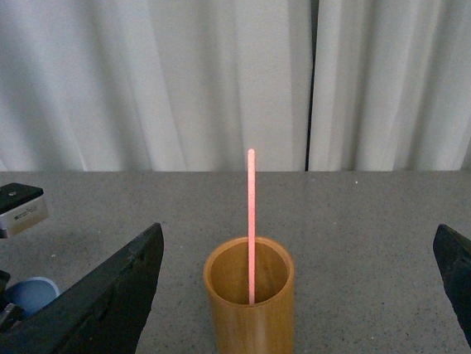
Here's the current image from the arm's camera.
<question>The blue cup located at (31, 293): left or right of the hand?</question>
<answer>left</answer>
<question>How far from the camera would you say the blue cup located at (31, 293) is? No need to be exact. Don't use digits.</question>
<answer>thirty-one centimetres</answer>
